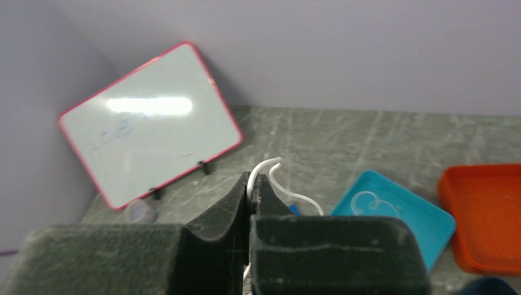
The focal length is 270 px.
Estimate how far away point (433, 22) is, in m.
0.473
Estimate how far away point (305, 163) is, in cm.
66.6
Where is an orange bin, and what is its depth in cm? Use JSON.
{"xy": [478, 188], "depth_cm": 52.8}
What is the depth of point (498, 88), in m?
0.543
